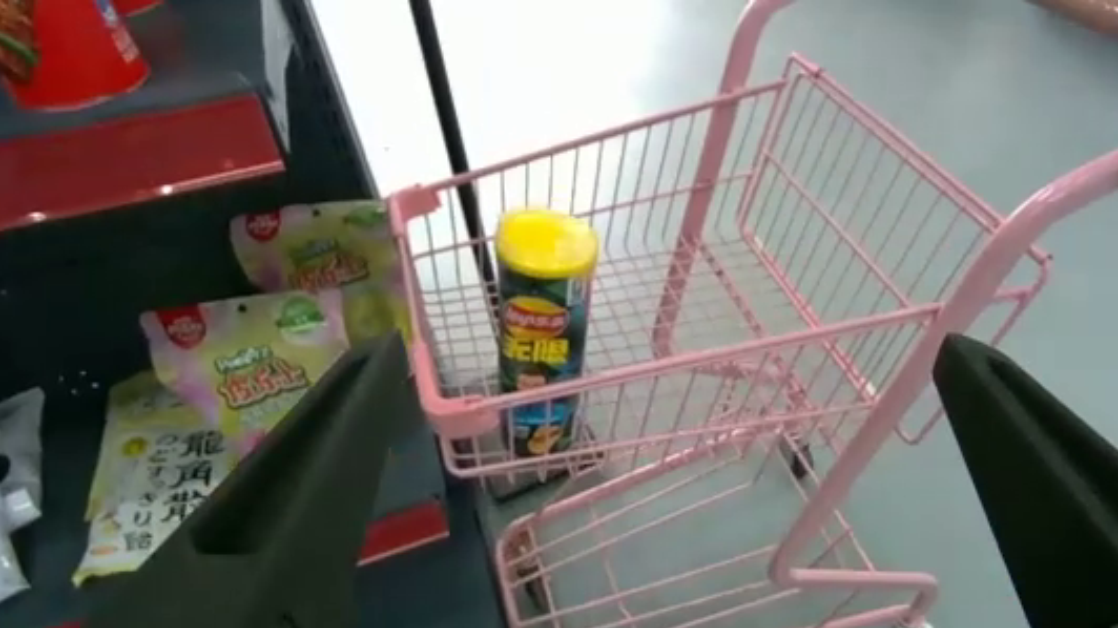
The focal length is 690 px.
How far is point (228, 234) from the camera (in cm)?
71.6
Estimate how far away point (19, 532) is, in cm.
67.4
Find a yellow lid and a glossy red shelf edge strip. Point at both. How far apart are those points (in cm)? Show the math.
Yellow lid: at (545, 240), depth ≈ 45.0 cm
Glossy red shelf edge strip: at (32, 179), depth ≈ 35.0 cm
Offset across the image ≈ 24.9 cm
Depth offset = 45.0 − 35.0 = 10.0 cm
Straight-line distance = √(offset across the image² + depth offset²) = √(24.9² + 10.0²) = 26.8 cm
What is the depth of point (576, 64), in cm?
247.1
